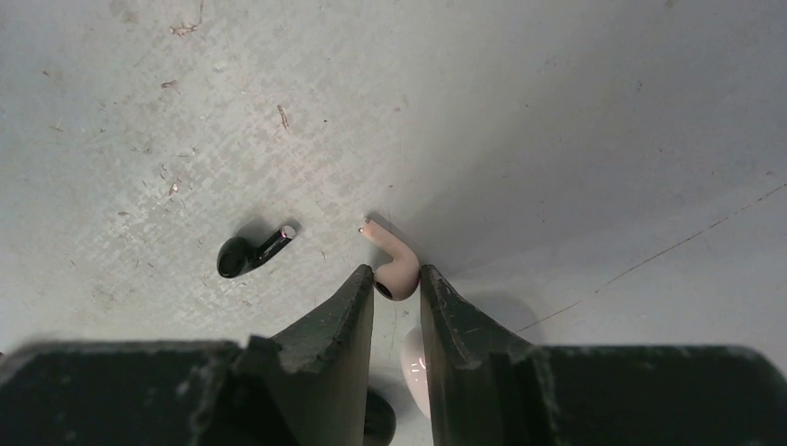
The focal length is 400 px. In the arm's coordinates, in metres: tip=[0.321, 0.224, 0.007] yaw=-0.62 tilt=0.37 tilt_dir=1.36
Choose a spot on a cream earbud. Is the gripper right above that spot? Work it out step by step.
Cream earbud: pixel (397, 273)
Spot straight below the gripper: (394, 271)
Error right in the picture ≈ 0.001 m
Error up in the picture ≈ 0.002 m
Picture right, in the arm's axes = (cos(yaw), sin(yaw)) = (cos(-0.62), sin(-0.62)) = (0.814, -0.581)
Picture up, in the arm's axes = (-sin(yaw), cos(yaw)) = (0.581, 0.814)
Move = error right × picture right + error up × picture up = 0.001 × (0.814, -0.581) + 0.002 × (0.581, 0.814) = (0.002, 0.001) m
Goal = tip + move = (0.321, 0.224) + (0.002, 0.001) = (0.323, 0.225) m
Length of the move = √(0.002² + 0.001²) = 0.002 m
Lined up (within 0.02 m)? 0.002 < 0.02, so yes
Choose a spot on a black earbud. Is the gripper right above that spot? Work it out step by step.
Black earbud: pixel (241, 255)
Spot straight below the gripper: (394, 271)
Error right in the picture ≈ -0.054 m
Error up in the picture ≈ 0.009 m
Picture right, in the arm's axes = (cos(yaw), sin(yaw)) = (cos(-0.62), sin(-0.62)) = (0.814, -0.581)
Picture up, in the arm's axes = (-sin(yaw), cos(yaw)) = (0.581, 0.814)
Move = error right × picture right + error up × picture up = -0.054 × (0.814, -0.581) + 0.009 × (0.581, 0.814) = (-0.039, 0.039) m
Goal = tip + move = (0.321, 0.224) + (-0.039, 0.039) = (0.282, 0.263) m
Length of the move = √((-0.039)² + 0.039²) = 0.055 m
Lined up (within 0.02 m)? 0.055 ≥ 0.02, so no
